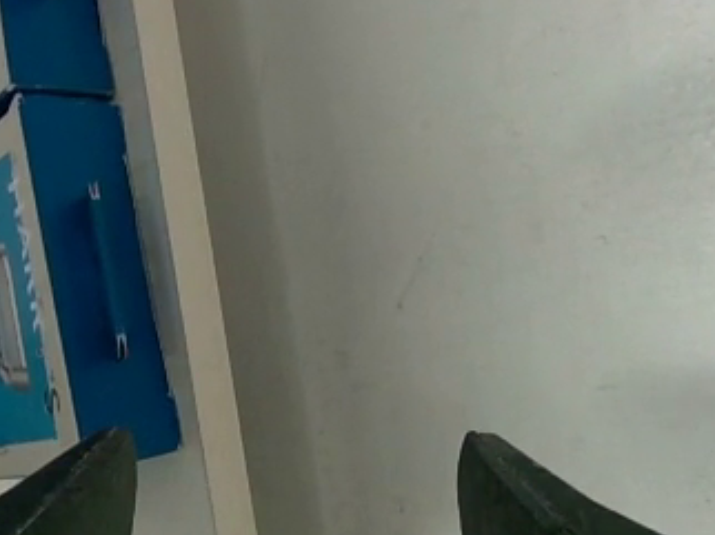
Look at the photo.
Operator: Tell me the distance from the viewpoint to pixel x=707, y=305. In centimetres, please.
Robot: Approximately 20.7 cm.
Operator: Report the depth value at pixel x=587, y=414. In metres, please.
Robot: I'd say 0.231 m.
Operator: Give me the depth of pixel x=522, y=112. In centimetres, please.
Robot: 23.9 cm.
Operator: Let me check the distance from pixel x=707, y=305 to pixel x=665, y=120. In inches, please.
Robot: Roughly 1.7 in in a straight line.
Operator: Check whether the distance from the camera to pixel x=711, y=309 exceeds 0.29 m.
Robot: No
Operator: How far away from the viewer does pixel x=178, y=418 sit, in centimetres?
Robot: Pixel x=178, y=418 sits about 25.9 cm away.
